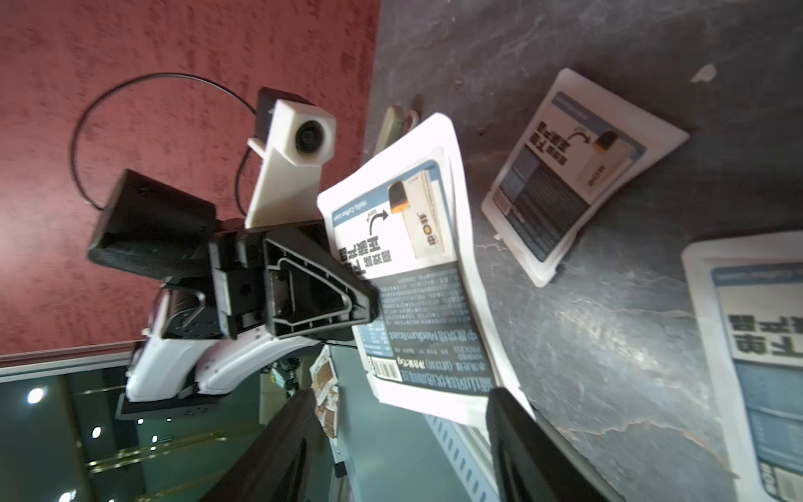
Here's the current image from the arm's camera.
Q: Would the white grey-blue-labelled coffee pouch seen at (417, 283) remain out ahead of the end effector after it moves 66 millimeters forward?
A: no
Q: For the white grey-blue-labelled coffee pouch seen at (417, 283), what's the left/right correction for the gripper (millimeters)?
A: 8 millimeters right
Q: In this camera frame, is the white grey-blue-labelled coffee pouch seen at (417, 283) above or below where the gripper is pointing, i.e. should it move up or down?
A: up
